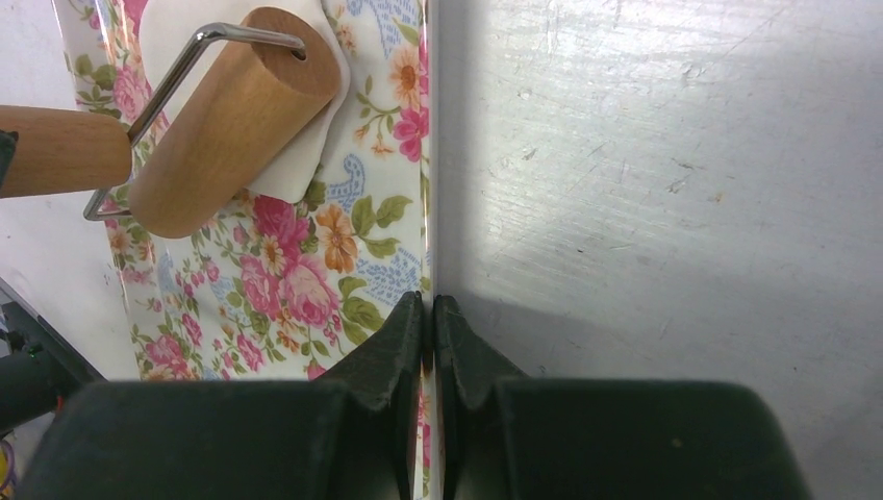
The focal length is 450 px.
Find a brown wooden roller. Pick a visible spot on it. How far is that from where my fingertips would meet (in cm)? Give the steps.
Where the fingertips would meet: at (428, 305), depth ~ 14.9 cm
Brown wooden roller: at (72, 156), depth ~ 11.8 cm
Forward = object depth - fingertip depth = 11.8 - 14.9 = -3.1 cm
Right of the fingertips ~ -9.3 cm
Down from the fingertips ~ -4.3 cm
Total distance = sqrt(forward**2 + right**2 + down**2) = sqrt((-3.1)**2 + (-9.3)**2 + (-4.3)**2) = 10.7 cm
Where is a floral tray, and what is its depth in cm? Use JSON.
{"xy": [258, 297], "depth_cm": 20.0}
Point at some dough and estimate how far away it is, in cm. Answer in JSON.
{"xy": [296, 161], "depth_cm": 16.0}
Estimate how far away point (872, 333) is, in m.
0.09
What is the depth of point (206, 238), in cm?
21.1
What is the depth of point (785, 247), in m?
0.10
